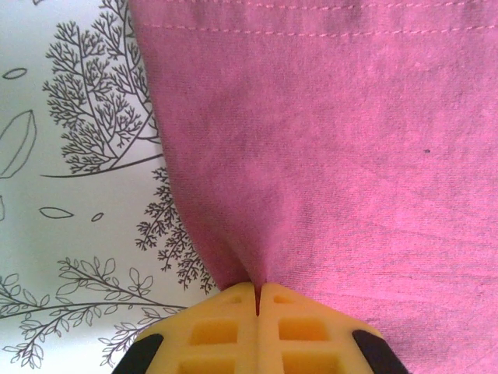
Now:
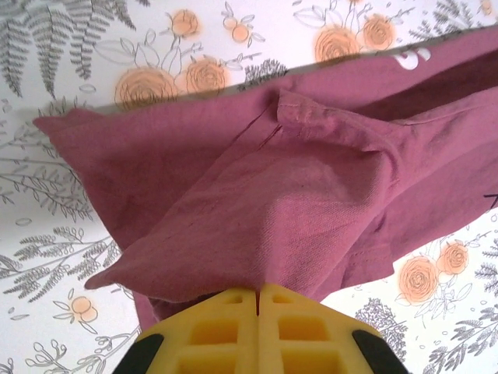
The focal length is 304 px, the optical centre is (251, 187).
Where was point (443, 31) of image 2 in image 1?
out of view
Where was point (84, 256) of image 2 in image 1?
out of view
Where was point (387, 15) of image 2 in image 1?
out of view
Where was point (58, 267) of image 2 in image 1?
out of view
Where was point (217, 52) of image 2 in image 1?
out of view
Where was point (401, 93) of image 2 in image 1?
out of view
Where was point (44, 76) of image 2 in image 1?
out of view
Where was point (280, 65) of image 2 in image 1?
out of view
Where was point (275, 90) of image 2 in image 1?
out of view
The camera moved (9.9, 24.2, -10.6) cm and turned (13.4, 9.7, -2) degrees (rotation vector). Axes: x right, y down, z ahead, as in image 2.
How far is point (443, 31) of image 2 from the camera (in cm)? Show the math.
Match in image 1: out of view, so can't triangulate
Depth by eye: about 25.9 cm
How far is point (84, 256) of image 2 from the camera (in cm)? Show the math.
Match in image 1: out of view, so can't triangulate
Depth by eye: about 18.8 cm
